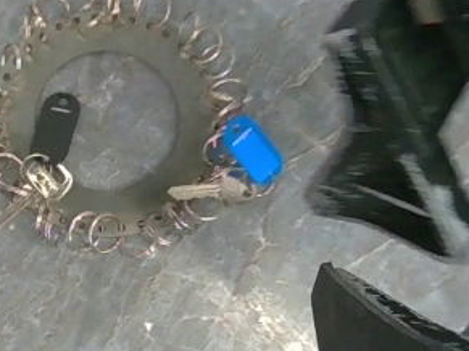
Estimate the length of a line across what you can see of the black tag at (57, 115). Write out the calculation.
Real size ≈ 4.3 cm
Edge pixels: (46, 158), (65, 91)
Size in the image = √((65 − 46)² + (158 − 91)²) = 70 px
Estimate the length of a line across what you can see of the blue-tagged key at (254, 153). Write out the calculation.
Real size ≈ 4.3 cm
Edge pixels: (229, 120), (273, 178)
Size in the image = √((273 − 229)² + (178 − 120)²) = 73 px
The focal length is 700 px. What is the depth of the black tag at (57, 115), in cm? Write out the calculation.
Depth = focal length × real size / size in the image = 700 × 4.3 / 70 = 43.0 cm
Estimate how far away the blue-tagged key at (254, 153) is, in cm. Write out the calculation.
Depth = focal length × real size / size in the image = 700 × 4.3 / 73 = 41.2 cm
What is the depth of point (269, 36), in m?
0.435
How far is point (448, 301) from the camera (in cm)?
41.4
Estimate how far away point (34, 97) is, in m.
0.416
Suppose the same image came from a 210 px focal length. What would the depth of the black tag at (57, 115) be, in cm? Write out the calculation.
Depth = focal length × real size / size in the image = 210 × 4.3 / 70 = 12.9 cm
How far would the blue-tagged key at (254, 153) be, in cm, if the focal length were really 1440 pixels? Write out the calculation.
Depth = focal length × real size / size in the image = 1440 × 4.3 / 73 = 84.8 cm
